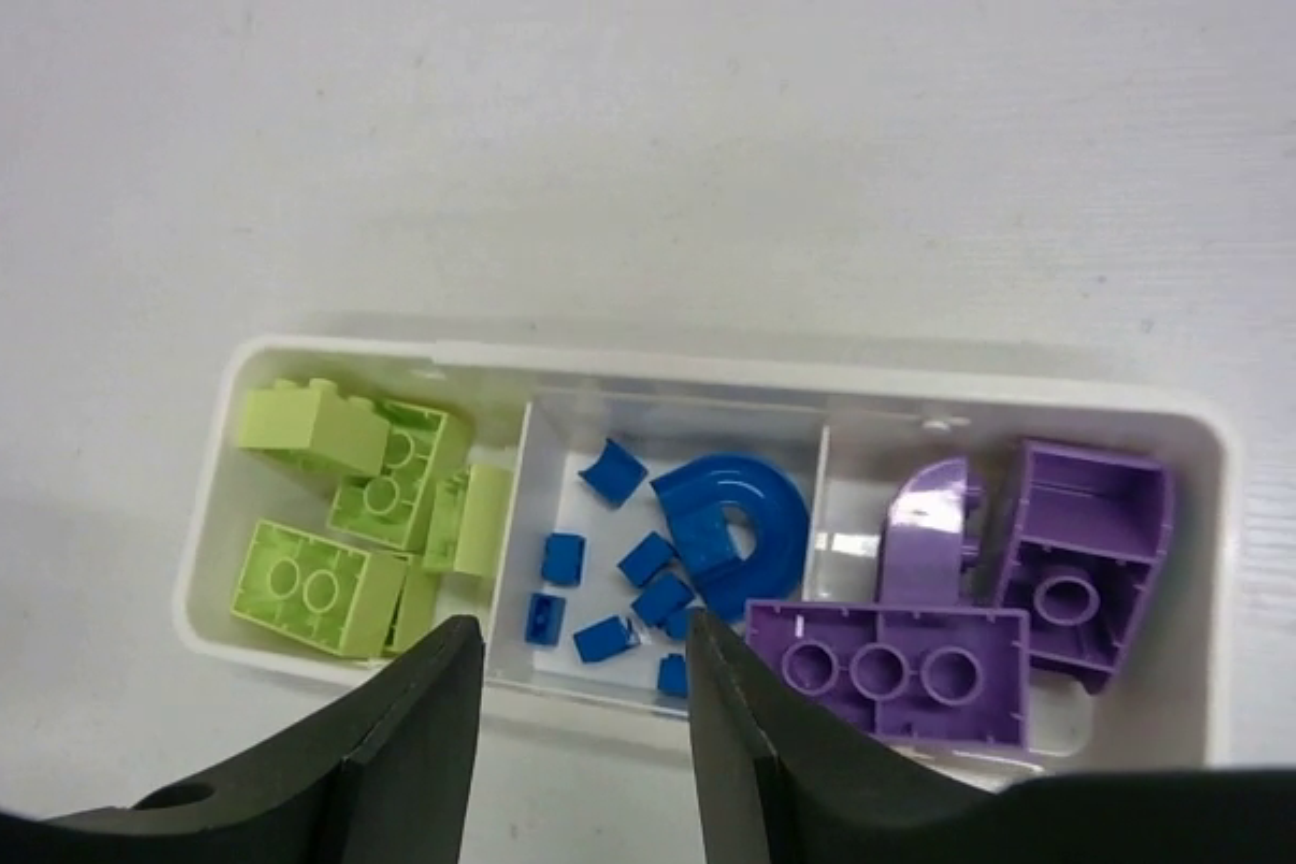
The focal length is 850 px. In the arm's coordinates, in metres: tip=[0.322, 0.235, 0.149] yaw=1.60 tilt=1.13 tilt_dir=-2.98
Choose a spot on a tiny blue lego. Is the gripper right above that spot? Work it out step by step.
Tiny blue lego: pixel (605, 639)
Spot straight below the gripper: (706, 673)
Offset right in the image ≈ -0.027 m
Offset up in the image ≈ 0.010 m
Image right, in the arm's axes = (cos(yaw), sin(yaw)) = (cos(1.60), sin(1.60)) = (-0.029, 1.000)
Image up, in the arm's axes = (-sin(yaw), cos(yaw)) = (-1.000, -0.029)
Move = offset right × image right + offset up × image up = -0.027 × (-0.029, 1.000) + 0.010 × (-1.000, -0.029) = (-0.009, -0.027) m
Target = tip + move = (0.322, 0.235) + (-0.009, -0.027) = (0.313, 0.208) m
Distance to move = √((-0.009)² + (-0.027)²) = 0.028 m
Lined up (within 0.02 m)? 0.028 ≥ 0.02, so no
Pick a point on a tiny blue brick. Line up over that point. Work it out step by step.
Tiny blue brick: pixel (654, 553)
Spot straight below the gripper: (706, 673)
Offset right in the image ≈ -0.010 m
Offset up in the image ≈ 0.034 m
Image right, in the arm's axes = (cos(yaw), sin(yaw)) = (cos(1.60), sin(1.60)) = (-0.029, 1.000)
Image up, in the arm's axes = (-sin(yaw), cos(yaw)) = (-1.000, -0.029)
Move = offset right × image right + offset up × image up = -0.010 × (-0.029, 1.000) + 0.034 × (-1.000, -0.029) = (-0.034, -0.011) m
Target = tip + move = (0.322, 0.235) + (-0.034, -0.011) = (0.288, 0.224) m
Distance to move = √((-0.034)² + (-0.011)²) = 0.036 m
Lined up before moving (within 0.02 m)? 0.036 ≥ 0.02, so no
